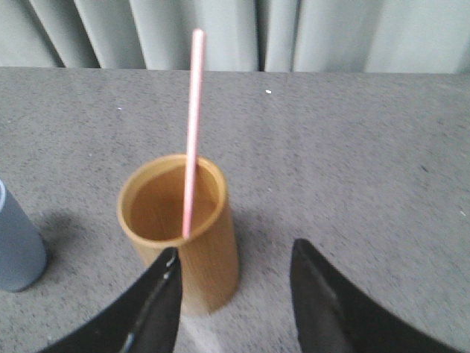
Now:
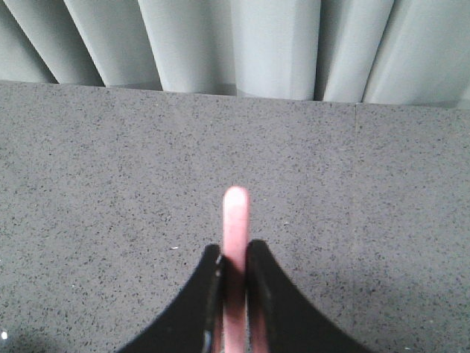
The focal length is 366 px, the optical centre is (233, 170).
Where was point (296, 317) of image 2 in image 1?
on the gripper
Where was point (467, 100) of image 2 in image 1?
[365, 67]
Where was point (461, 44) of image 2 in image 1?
[350, 23]
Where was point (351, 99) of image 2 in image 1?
[283, 68]
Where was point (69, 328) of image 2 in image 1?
[87, 207]
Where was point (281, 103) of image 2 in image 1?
[234, 72]
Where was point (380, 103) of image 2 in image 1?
[303, 71]
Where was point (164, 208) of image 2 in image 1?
[150, 138]
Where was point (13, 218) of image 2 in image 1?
[39, 149]
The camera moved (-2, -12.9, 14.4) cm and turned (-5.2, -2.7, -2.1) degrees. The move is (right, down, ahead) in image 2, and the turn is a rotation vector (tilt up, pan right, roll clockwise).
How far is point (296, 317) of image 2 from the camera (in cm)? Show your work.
In image 1: it moves with the camera, so can't triangulate
Estimated depth ≈ 7.2 cm
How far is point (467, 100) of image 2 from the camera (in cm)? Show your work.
In image 1: (365, 67)
Lens distortion: small
Corrected for the turn = (365, 67) rotated by (5.2, 2.7, 2.1) degrees = (394, 33)
Disparity in x = 394 - 467 = -73 px
Pixels from centre = 394 - 233 = 161 px
Depth = (focal length × move right - pixels from centre × move ahead) / disparity = (366 × (-2) - 161 × 14.4) / (-73) = (-732 - 2318.4) / (-73) = -3050.4 / (-73) = 41.8 cm
